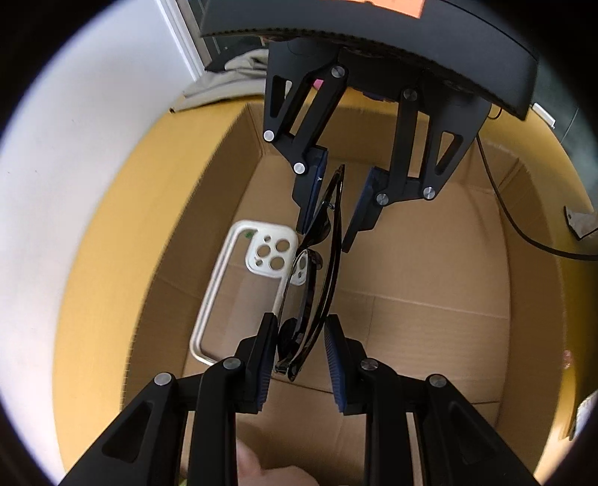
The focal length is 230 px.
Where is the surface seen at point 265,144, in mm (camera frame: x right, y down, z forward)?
(-47, -154, 284)

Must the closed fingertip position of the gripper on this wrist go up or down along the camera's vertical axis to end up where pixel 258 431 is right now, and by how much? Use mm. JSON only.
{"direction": "down", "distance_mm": 126}

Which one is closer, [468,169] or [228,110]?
[468,169]

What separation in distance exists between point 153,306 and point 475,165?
14.73 inches

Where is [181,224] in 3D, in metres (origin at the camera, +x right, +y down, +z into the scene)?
(-0.107, -0.030, 0.188)

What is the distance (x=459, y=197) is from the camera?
230 mm

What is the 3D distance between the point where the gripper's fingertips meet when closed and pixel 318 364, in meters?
0.083

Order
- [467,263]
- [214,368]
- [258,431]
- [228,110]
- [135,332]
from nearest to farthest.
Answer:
[214,368]
[135,332]
[258,431]
[467,263]
[228,110]

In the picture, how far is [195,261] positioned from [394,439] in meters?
0.221

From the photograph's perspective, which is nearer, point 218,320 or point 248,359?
point 248,359

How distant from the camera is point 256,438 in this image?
16.2cm

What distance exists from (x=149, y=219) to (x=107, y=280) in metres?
0.125

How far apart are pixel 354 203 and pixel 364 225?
0.384 ft

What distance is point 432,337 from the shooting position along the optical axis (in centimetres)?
17.9

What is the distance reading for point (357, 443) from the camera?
15.0 centimetres

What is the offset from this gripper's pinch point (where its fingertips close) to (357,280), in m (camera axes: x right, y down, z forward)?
(0.055, -0.013, 0.082)

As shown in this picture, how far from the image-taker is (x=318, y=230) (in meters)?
0.149

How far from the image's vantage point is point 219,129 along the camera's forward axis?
14.38 inches

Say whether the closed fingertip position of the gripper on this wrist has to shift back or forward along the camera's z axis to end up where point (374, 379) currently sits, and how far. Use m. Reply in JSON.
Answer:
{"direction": "back", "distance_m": 0.065}

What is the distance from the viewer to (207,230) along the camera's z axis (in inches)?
8.88

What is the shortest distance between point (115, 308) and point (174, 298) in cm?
16.9

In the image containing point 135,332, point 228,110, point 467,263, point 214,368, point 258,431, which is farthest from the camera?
point 228,110

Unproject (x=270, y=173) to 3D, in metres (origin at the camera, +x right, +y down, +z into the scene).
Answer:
(-0.038, -0.109, 0.284)

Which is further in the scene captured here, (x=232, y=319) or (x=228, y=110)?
(x=228, y=110)

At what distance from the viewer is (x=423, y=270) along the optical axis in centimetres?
20.5

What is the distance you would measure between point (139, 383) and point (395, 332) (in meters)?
0.235

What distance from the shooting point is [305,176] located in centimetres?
13.4
